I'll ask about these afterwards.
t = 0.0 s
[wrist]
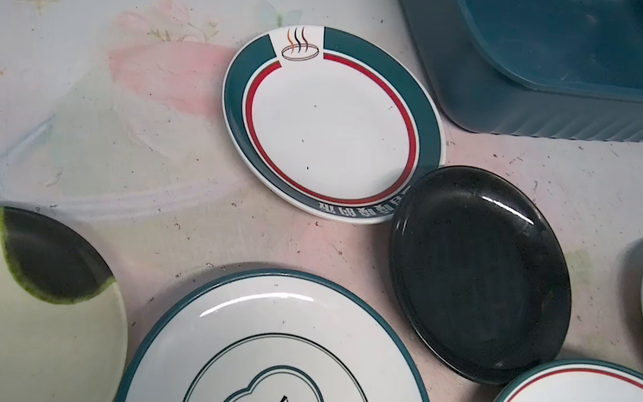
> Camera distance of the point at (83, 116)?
28.9 cm
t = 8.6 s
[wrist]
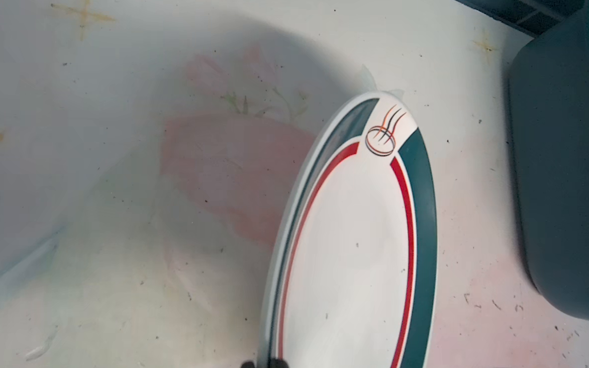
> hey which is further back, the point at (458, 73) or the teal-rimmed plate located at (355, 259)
the point at (458, 73)
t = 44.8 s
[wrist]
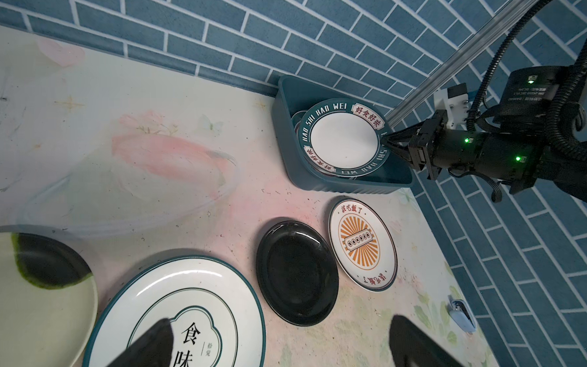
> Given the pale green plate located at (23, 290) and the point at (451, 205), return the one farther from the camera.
the point at (451, 205)
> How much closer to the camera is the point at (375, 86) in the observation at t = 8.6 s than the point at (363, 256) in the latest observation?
20.1 cm
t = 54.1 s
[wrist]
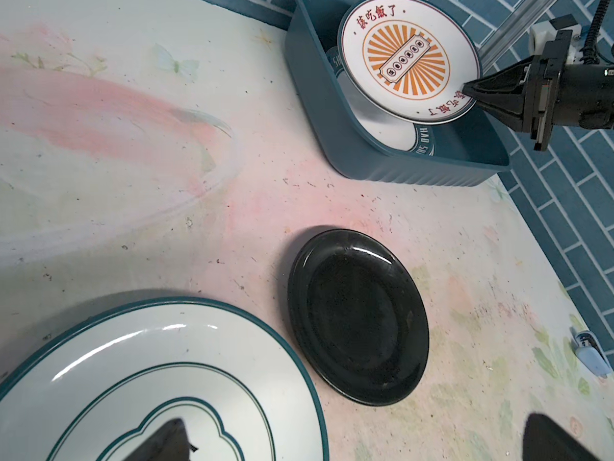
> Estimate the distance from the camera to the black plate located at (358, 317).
30.8 cm
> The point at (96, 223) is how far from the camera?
25.3 cm
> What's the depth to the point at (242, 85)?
39.4 cm
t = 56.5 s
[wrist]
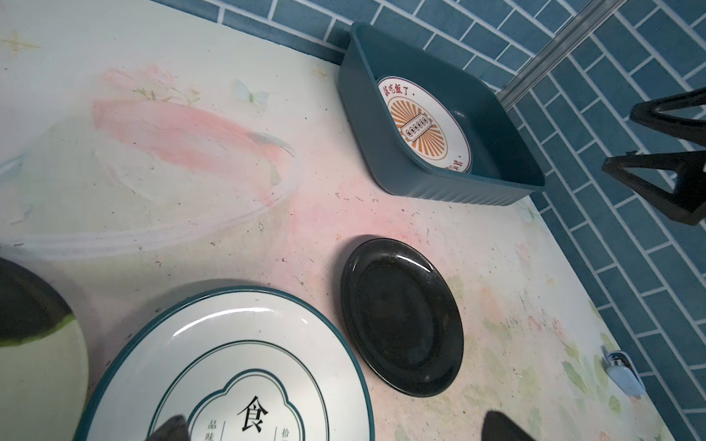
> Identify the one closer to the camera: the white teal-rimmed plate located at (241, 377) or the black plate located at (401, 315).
the white teal-rimmed plate
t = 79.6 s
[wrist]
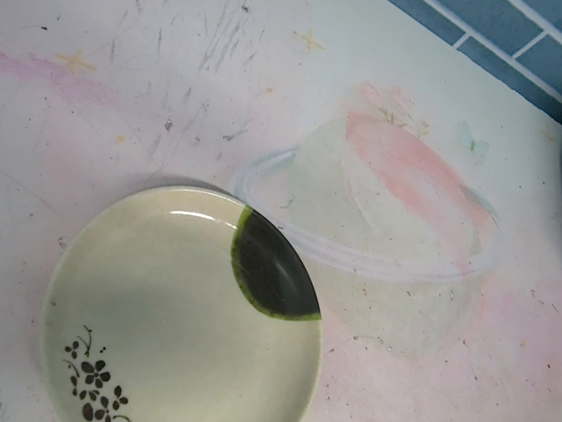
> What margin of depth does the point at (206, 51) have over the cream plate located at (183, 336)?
9.6 cm
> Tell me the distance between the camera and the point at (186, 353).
18.2 cm
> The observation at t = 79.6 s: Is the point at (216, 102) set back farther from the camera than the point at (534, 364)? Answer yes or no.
no
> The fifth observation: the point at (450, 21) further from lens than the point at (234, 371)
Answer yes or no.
yes
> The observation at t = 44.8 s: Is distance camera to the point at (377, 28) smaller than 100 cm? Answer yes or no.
yes
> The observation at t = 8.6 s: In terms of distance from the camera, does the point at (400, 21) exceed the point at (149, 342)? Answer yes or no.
yes
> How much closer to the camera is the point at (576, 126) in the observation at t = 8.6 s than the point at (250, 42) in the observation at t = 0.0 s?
9.5 cm
